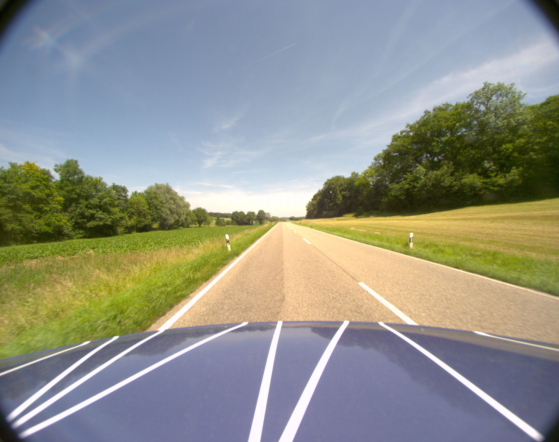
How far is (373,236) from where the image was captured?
56.7ft

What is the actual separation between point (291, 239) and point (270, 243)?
111 inches

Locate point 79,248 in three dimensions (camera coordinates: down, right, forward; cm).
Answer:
(316, -2514, 2448)

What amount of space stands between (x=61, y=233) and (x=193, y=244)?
40480 millimetres

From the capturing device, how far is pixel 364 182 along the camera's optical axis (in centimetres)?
7356

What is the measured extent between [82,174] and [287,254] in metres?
58.5

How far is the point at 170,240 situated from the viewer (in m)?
29.4

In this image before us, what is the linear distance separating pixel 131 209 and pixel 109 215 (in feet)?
46.9

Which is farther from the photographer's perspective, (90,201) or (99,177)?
(99,177)

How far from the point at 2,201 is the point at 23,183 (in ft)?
31.6

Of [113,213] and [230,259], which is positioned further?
[113,213]

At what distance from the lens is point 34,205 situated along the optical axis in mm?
36052

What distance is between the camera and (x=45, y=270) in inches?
371

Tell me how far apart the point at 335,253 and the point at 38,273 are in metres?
13.7

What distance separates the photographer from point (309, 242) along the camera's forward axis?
1418cm

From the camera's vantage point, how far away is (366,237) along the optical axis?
17.6 meters

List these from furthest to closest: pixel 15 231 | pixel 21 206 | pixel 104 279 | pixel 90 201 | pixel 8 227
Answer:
1. pixel 90 201
2. pixel 21 206
3. pixel 15 231
4. pixel 8 227
5. pixel 104 279

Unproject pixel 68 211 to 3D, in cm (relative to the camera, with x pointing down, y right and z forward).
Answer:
(-261, -4696, 4355)

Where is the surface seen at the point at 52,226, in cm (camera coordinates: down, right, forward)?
(69, -4213, 3628)

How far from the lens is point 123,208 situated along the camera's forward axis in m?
62.2

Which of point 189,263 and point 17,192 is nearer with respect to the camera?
point 189,263

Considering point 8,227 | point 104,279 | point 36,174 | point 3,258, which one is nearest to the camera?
point 104,279

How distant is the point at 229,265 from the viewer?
24.0 feet
